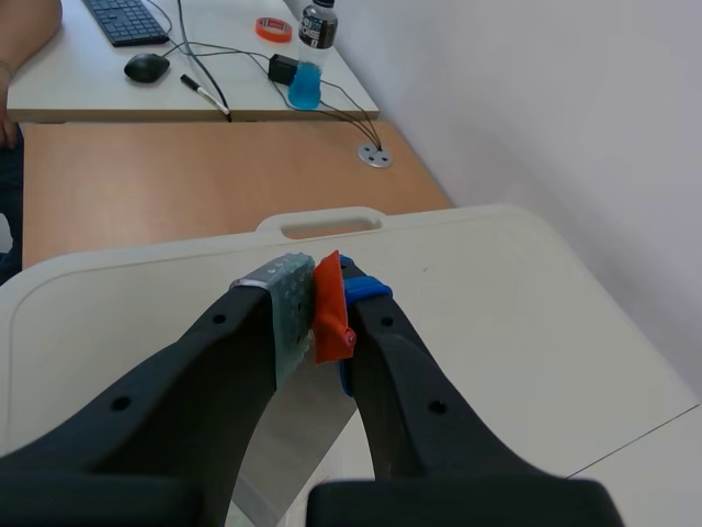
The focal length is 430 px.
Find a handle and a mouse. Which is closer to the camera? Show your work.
Handle: pixel (364, 219), depth ≈ 43.0 cm
Mouse: pixel (145, 68), depth ≈ 78.0 cm
Comparison: 43.0 < 78.0
Closer: handle
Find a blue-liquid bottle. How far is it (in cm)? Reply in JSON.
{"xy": [320, 22], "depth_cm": 75.5}
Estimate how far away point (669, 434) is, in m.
0.357
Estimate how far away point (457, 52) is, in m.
0.744
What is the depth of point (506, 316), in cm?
39.4
